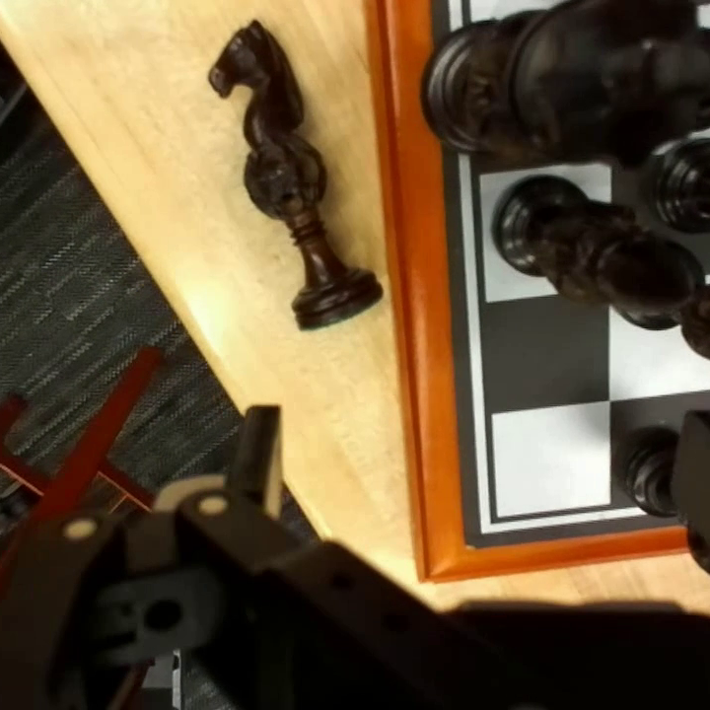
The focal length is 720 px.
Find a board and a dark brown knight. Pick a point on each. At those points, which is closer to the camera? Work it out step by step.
Board: at (419, 325), depth ~ 24.3 cm
Dark brown knight: at (290, 177), depth ~ 21.3 cm
Compare the depths: 21.3 < 24.3
Answer: dark brown knight
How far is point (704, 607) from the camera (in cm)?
30.3
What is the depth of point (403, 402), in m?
0.260
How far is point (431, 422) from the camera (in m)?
0.257
